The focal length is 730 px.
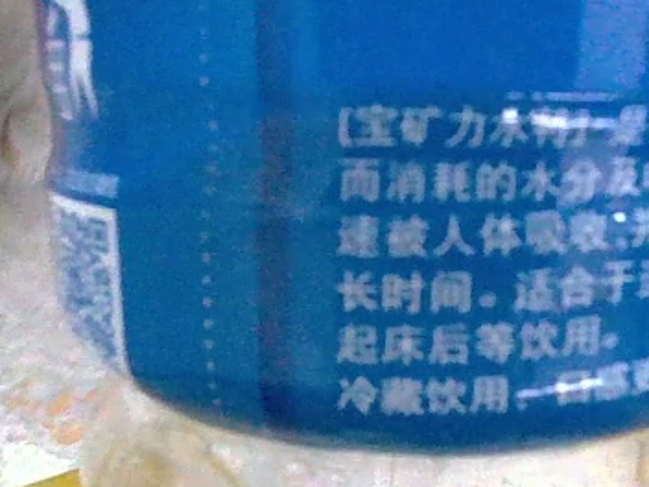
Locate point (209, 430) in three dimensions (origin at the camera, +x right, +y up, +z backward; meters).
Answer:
(-0.010, -0.016, -0.063)

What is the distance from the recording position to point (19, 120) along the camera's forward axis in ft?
0.530

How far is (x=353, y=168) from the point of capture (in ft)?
0.168

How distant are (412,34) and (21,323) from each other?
14.1 centimetres

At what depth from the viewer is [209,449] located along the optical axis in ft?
0.205

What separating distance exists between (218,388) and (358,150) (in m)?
0.022

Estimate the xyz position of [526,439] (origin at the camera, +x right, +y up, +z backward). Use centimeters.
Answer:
(1.5, -1.5, -5.4)

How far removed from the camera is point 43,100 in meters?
0.161

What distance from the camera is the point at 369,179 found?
0.051 m

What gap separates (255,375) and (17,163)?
0.409ft

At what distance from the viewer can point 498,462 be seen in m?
0.055

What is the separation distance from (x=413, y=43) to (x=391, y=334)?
0.021 meters

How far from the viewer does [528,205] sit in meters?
0.051

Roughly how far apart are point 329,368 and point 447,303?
0.033ft

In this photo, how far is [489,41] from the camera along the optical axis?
0.048 meters

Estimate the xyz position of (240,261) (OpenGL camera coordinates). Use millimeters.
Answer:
(-6, -1, -55)

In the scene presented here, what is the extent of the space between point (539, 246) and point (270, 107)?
2.2 centimetres

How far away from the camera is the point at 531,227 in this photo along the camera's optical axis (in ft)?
0.168
